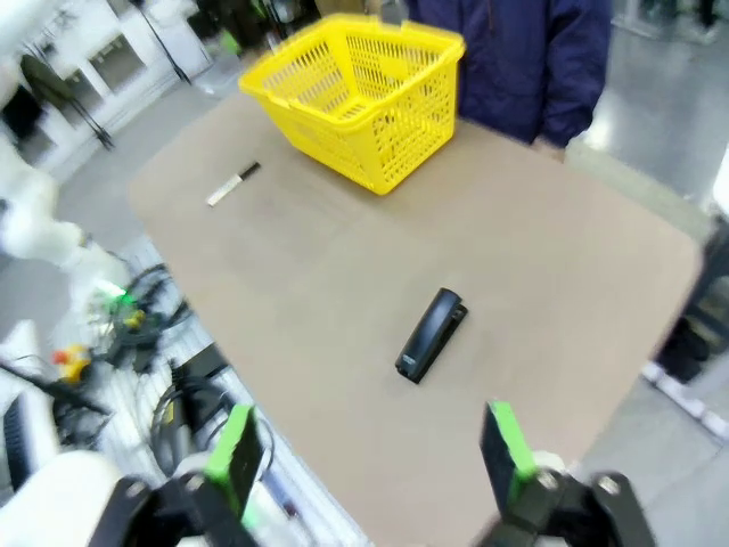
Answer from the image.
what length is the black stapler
My estimate is 0.115 m.
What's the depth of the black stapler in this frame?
About 0.487 m.
